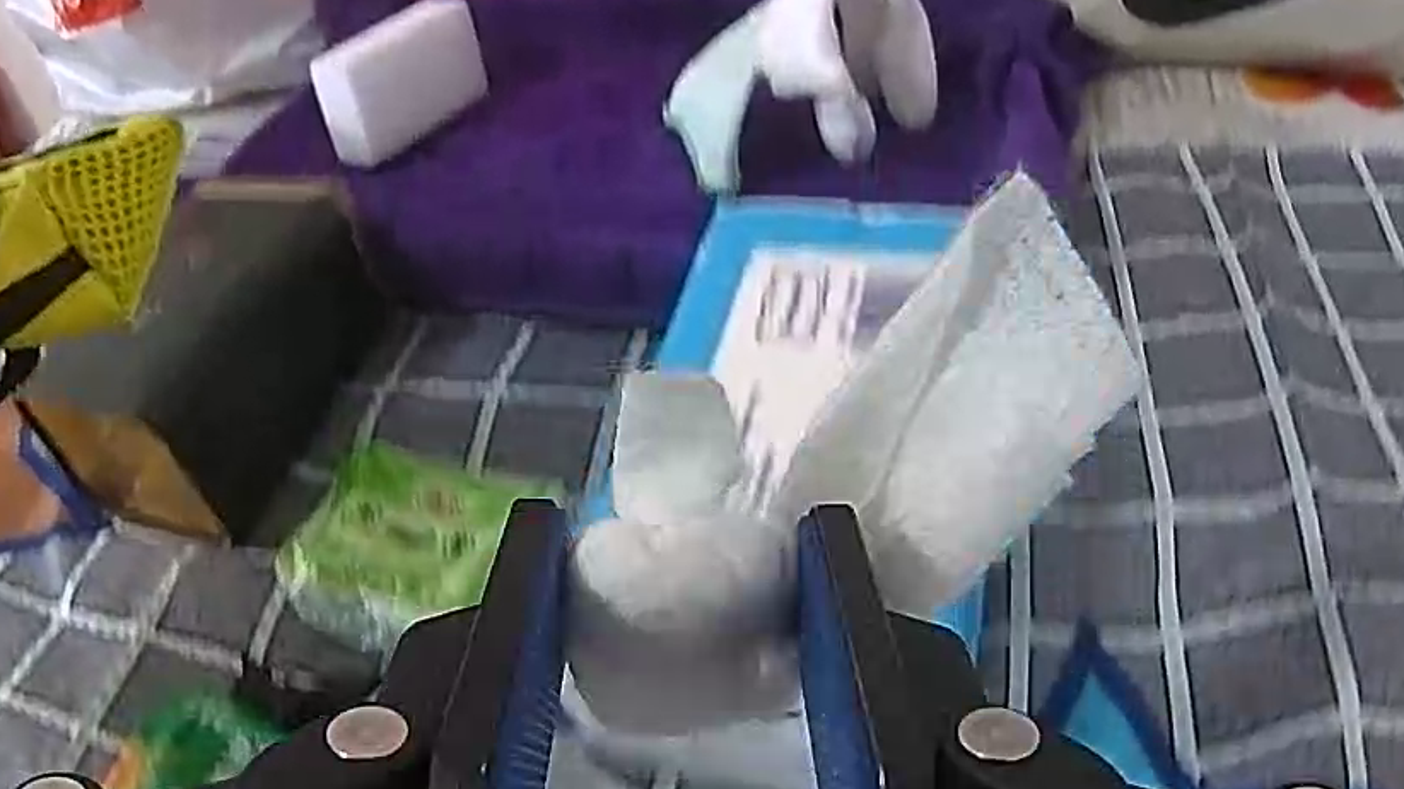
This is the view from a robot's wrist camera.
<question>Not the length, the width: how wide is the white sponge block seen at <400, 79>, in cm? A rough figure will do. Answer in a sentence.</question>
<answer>The width of the white sponge block seen at <400, 79> is 6cm.</answer>
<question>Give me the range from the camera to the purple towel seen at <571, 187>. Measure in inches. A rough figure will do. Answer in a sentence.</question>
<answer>From where the picture was taken, the purple towel seen at <571, 187> is about 17in away.</answer>
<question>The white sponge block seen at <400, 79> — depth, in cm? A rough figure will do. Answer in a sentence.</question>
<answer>The distance from the camera to the white sponge block seen at <400, 79> is 47cm.</answer>
